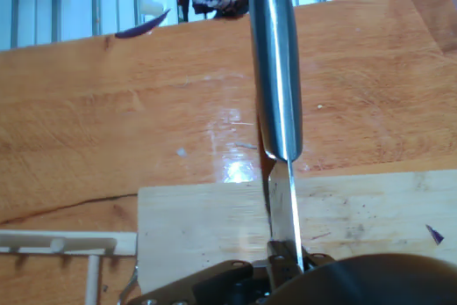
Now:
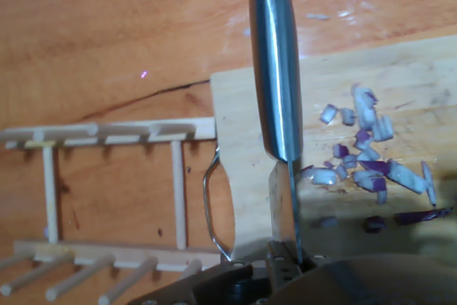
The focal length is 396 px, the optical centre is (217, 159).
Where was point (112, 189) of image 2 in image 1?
[16, 303]
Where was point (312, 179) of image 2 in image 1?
out of view
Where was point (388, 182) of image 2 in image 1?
out of view
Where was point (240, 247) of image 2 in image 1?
out of view
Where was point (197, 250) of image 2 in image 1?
out of view
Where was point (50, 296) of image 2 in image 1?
out of view
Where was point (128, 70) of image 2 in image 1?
[59, 177]
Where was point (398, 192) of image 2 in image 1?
out of view
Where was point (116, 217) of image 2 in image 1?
out of view
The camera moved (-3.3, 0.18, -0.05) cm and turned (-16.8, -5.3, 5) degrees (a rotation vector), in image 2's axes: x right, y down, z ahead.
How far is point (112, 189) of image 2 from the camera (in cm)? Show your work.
In image 1: (16, 303)
Lens distortion: small
With the camera's turn undone = (16, 303) rotated by (16.8, 5.3, -5) degrees = (78, 192)
Disparity in x = 78 - 112 = -34 px
Pixels from centre = 78 - 217 = -139 px
Depth = (focal length × move right - pixels from centre × move ahead) / disparity = (396 × (-3.3) - (-139) × (-0.05)) / (-34) = (-1306.8 - 6.95) / (-34) = -1313.75 / (-34) = 38.6 cm
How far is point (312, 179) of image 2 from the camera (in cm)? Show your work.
In image 1: out of view, so can't triangulate
Depth ≈ 33.4 cm
